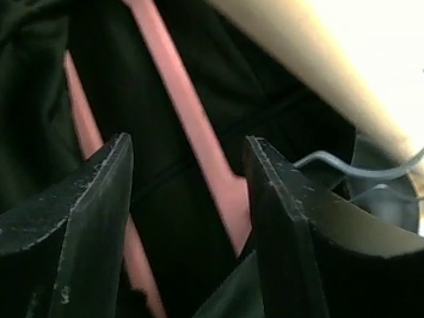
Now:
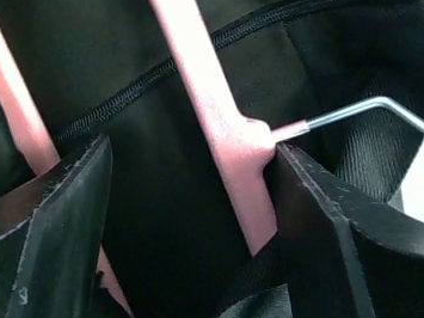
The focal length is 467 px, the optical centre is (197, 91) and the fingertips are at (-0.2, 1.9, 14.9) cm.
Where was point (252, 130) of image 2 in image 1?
[242, 185]
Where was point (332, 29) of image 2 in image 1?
[301, 117]
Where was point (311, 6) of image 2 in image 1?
[285, 104]
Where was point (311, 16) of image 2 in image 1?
[288, 111]
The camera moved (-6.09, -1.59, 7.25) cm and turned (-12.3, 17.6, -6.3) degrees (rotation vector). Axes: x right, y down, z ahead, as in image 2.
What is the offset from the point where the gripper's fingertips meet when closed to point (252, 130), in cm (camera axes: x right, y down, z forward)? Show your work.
Same point in image 1: (242, 185)
Lens distortion: small
Corrected for the turn = (242, 185) rotated by (12.3, -17.6, 6.3) degrees = (92, 80)
Disparity in x = 92 - 252 = -160 px
Pixels from centre = 92 - 197 = -105 px
Depth = (focal length * move right - pixels from centre * move ahead) / disparity = (467 * (-6.09) - (-105) * 7.25) / (-160) = (-2844.03 - (-761.25)) / (-160) = -2082.78 / (-160) = 13.0 cm
Right of the camera = (x - centre x) * depth / focal length = (252 - 197) * 13.0 / 467 = 1.5 cm
Down from the camera = (y - centre y) * depth / focal length = (130 - 91) * 13.0 / 467 = 1.1 cm
Offset = (right, down, depth) - fingertips = (1.5, 1.1, 13.0) - (-0.2, 1.9, 14.9) = (1.7, -0.8, -1.9) cm
Would closing now pinch that exact spot? no
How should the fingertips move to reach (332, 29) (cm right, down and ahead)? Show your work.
Same point in image 1: (301, 117)
Lens distortion: small
Corrected for the turn = (301, 117) rotated by (12.3, -17.6, 6.3) degrees = (158, 19)
Disparity in x = 158 - 332 = -174 px
Pixels from centre = 158 - 197 = -39 px
Depth = (focal length * move right - pixels from centre * move ahead) / disparity = (467 * (-6.09) - (-39) * 7.25) / (-174) = (-2844.03 - (-282.75)) / (-174) = -2561.28 / (-174) = 14.7 cm
Right of the camera = (x - centre x) * depth / focal length = (332 - 197) * 14.7 / 467 = 4.2 cm
Down from the camera = (y - centre y) * depth / focal length = (29 - 91) * 14.7 / 467 = -2.0 cm
Offset = (right, down, depth) - fingertips = (4.2, -2.0, 14.7) - (-0.2, 1.9, 14.9) = (4.4, -3.9, -0.2) cm
Would closing now pinch that exact spot? no
